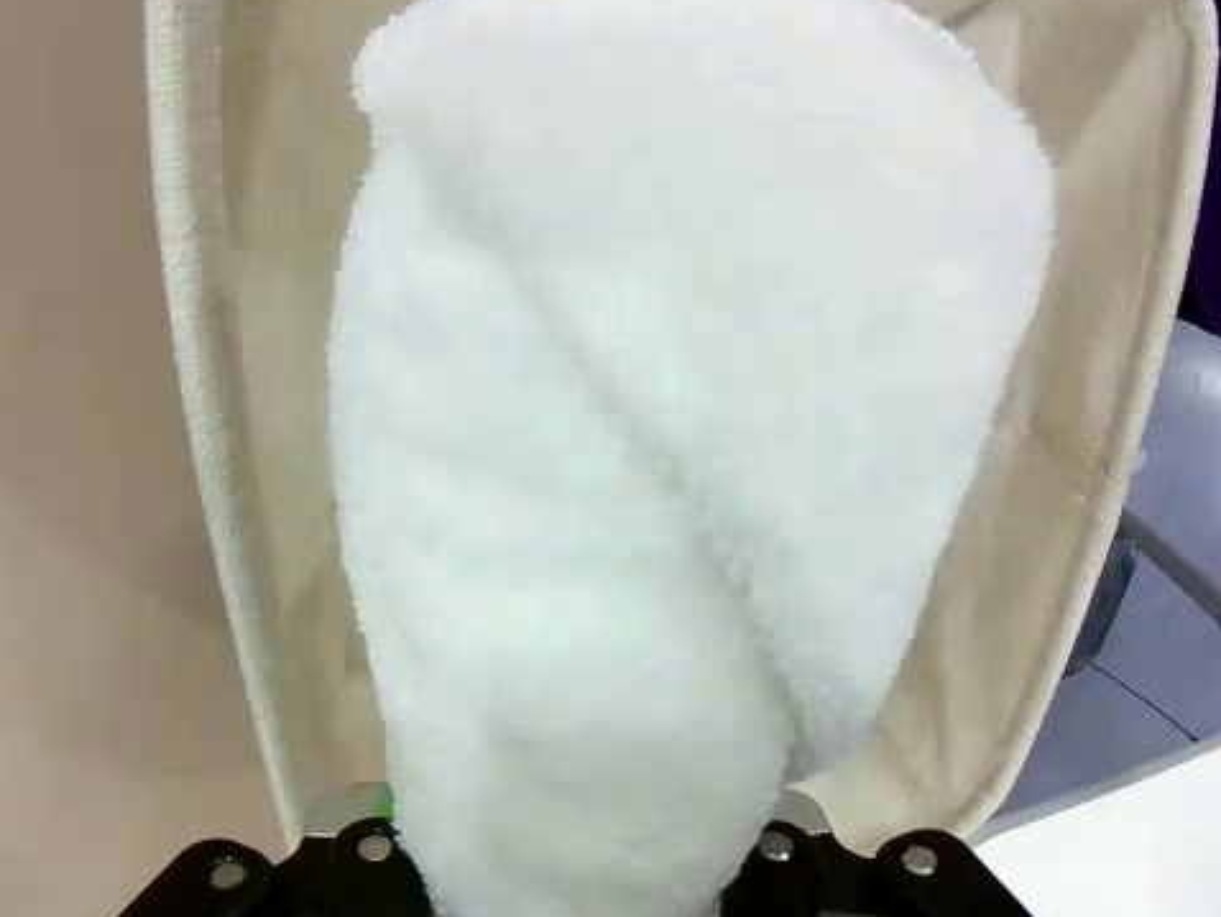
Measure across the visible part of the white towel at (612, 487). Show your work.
True span ≈ 6.5 cm
Endpoints: (335, 462), (951, 518)
Span in pixels = √((951 − 335)² + (518 − 462)²) = 619 px
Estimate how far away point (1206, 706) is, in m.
1.318
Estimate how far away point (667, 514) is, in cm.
8.7
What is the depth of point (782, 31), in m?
0.071
